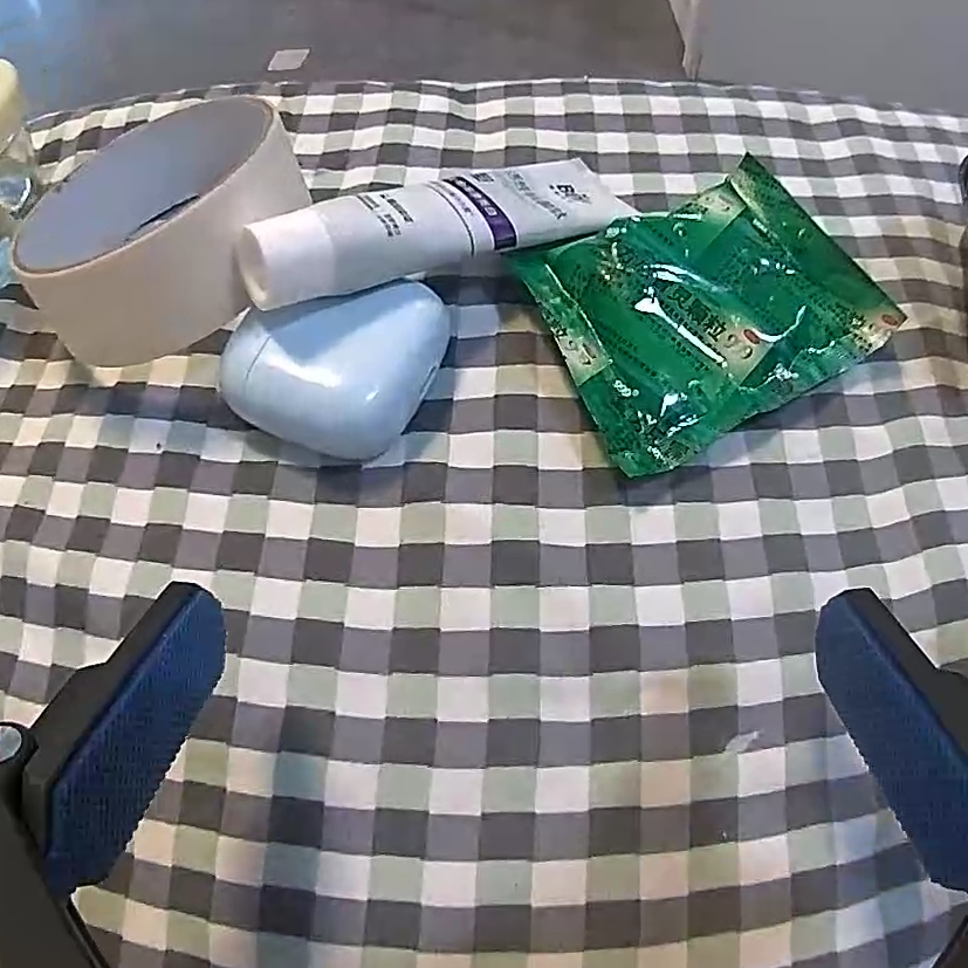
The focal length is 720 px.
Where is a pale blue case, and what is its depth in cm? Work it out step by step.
Location: (337, 371)
Endpoints: (291, 444), (362, 292)
Span in the image = √((362 − 291)² + (444 − 292)²) = 168 px
Physical span ≈ 3.8 cm
Depth = focal length × physical span / span in the image = 720 × 3.8 / 168 = 16.3 cm
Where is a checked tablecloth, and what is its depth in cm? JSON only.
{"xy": [501, 640], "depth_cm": 13.8}
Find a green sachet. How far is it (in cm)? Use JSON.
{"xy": [700, 313], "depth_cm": 17.3}
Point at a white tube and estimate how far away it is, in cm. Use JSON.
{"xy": [419, 225], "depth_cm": 16.2}
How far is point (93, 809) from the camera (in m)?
0.060
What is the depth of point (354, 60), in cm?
121.2
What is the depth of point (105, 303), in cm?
14.6
